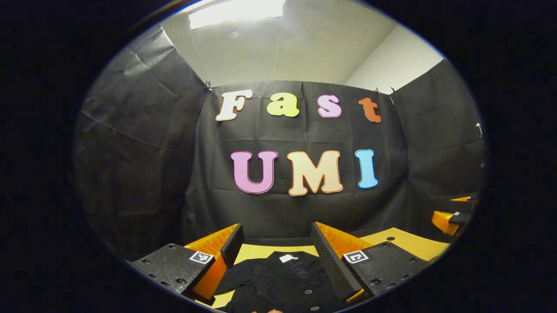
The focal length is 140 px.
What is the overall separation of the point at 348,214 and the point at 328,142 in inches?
21.15

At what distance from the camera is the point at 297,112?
2.959 feet

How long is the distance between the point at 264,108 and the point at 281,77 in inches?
66.00

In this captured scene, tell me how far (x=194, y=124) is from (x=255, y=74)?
5.727 feet

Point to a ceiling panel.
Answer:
[237,11]

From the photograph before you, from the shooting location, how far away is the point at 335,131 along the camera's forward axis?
0.842m

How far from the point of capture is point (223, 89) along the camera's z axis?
1.020 m

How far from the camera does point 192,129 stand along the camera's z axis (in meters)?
0.882

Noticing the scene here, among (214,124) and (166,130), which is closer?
(166,130)

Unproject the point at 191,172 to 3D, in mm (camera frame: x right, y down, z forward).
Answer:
(-634, 124, 865)

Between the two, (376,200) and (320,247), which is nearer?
(320,247)

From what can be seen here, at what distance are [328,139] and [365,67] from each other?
6.083 ft

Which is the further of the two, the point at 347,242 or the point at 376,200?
the point at 376,200

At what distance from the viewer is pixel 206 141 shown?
0.934 metres

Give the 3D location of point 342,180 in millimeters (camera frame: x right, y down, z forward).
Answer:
(386, 153, 761)

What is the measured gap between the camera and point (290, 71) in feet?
6.336

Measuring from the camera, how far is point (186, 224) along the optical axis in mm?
703

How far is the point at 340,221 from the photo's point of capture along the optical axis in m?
0.712
